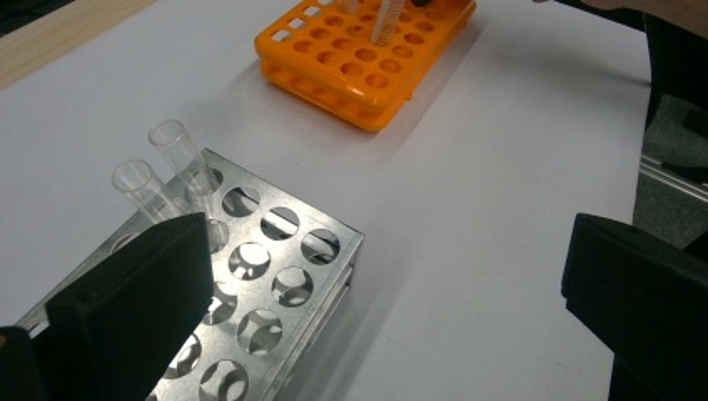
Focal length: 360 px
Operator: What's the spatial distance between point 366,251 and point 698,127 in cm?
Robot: That's roughly 170.8 centimetres.
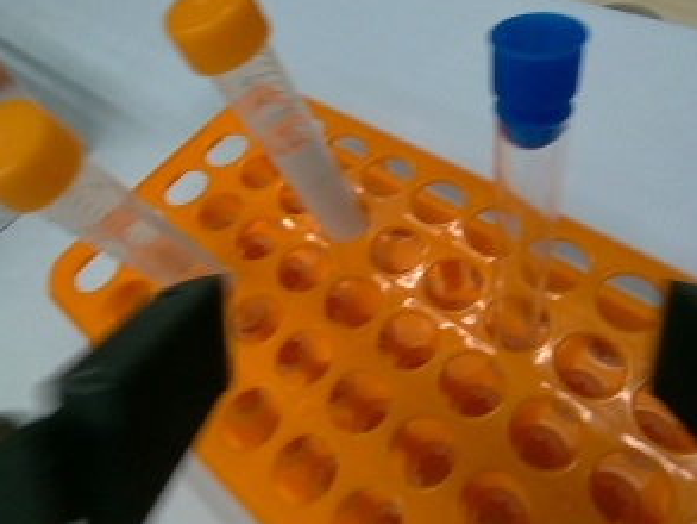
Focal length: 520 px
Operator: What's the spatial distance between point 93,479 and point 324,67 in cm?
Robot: That's roughly 27.8 centimetres.
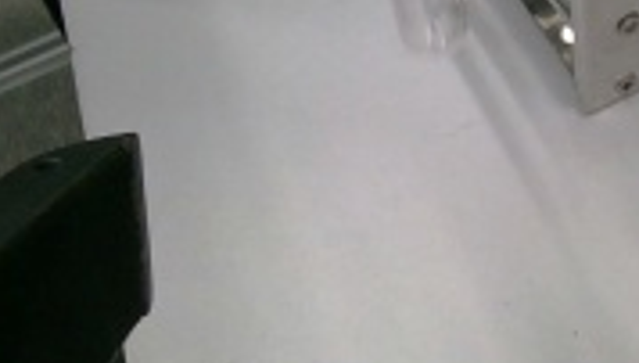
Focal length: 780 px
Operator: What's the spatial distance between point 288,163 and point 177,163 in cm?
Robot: That's roughly 4.4 centimetres.
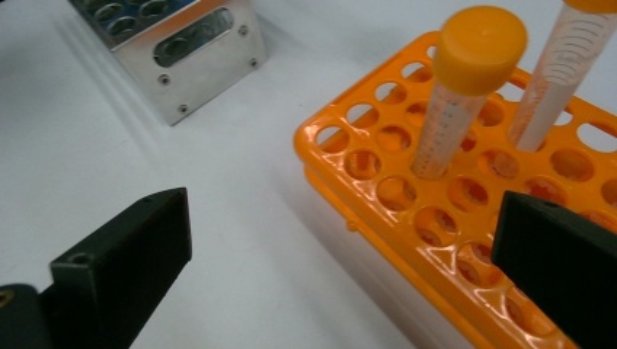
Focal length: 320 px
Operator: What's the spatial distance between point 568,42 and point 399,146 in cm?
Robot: That's roughly 7.8 centimetres.
